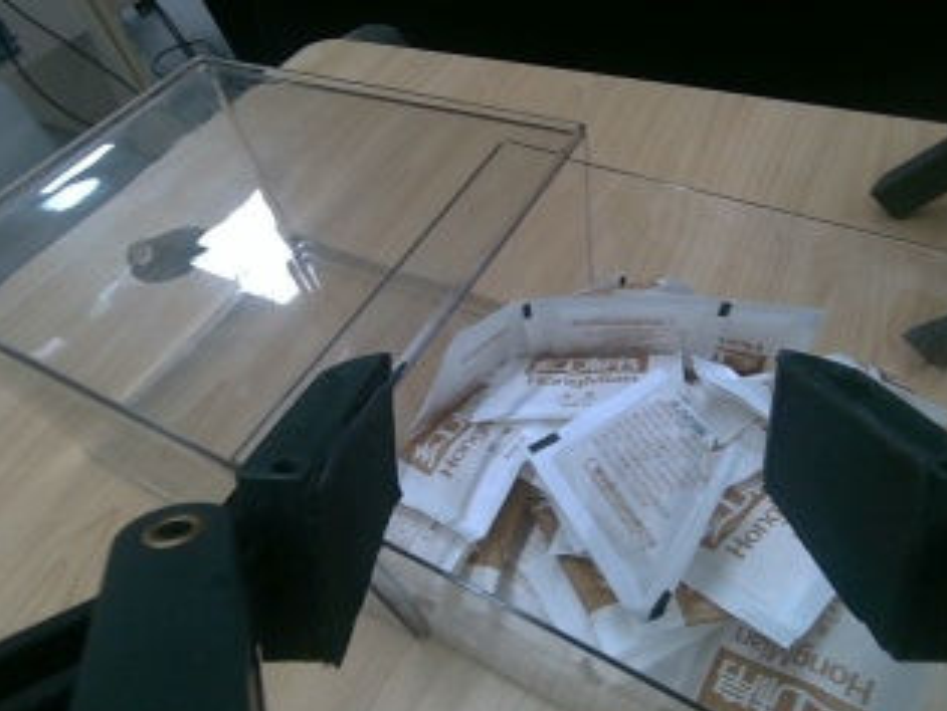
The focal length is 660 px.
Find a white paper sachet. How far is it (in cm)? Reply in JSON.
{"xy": [634, 465], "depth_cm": 18.2}
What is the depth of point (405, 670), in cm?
22.5
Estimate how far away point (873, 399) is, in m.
0.085
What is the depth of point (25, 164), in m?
1.614
